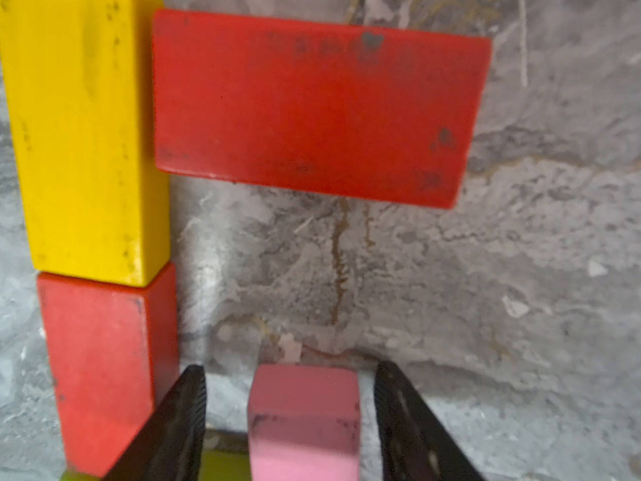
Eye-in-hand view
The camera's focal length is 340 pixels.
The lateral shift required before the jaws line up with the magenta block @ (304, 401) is 0.2 centimeters to the right.
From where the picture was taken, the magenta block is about 8.6 centimeters away.
